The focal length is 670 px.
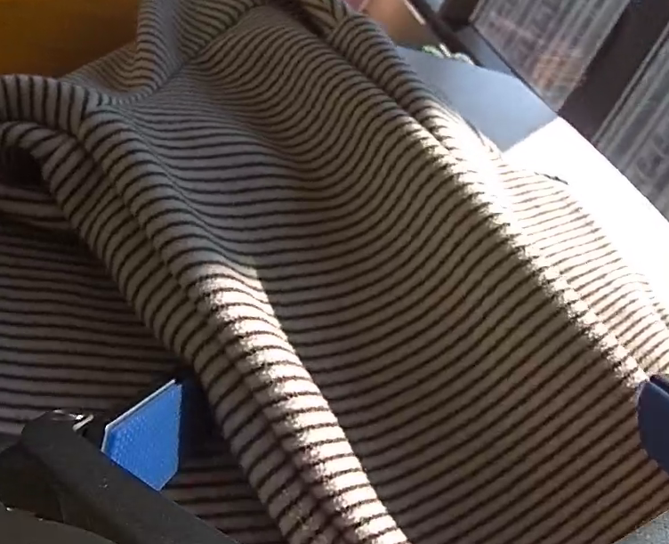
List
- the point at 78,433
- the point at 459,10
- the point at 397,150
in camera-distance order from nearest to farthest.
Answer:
the point at 78,433 → the point at 397,150 → the point at 459,10

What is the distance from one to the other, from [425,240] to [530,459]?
0.063 metres

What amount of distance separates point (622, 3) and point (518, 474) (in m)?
1.507

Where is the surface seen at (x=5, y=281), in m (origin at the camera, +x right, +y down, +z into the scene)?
(-0.086, 0.004, 0.158)

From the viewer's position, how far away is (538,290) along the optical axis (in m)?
0.158

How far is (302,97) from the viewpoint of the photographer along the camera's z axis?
0.211 metres

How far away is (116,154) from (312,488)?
0.317 ft

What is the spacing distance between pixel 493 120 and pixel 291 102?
21.0 cm

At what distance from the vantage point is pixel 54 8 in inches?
10.56

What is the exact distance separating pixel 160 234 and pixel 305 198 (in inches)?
1.93

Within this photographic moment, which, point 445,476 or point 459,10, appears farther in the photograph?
point 459,10

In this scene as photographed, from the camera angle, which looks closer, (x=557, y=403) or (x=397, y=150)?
(x=557, y=403)

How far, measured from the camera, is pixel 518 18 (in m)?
1.670

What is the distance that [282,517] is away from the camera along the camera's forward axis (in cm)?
13.0

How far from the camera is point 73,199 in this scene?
0.166 metres

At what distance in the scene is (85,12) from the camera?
0.277 metres

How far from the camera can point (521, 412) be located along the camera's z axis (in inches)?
6.06

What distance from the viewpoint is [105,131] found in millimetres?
168

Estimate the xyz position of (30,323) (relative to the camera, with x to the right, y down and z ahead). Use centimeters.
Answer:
(-7.5, 1.4, 15.3)

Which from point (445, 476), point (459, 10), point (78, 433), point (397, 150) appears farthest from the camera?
point (459, 10)

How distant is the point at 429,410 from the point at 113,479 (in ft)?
0.295

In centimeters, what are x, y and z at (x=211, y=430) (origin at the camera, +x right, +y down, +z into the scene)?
(-2.8, 3.5, 14.4)

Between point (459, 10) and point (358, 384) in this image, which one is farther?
point (459, 10)
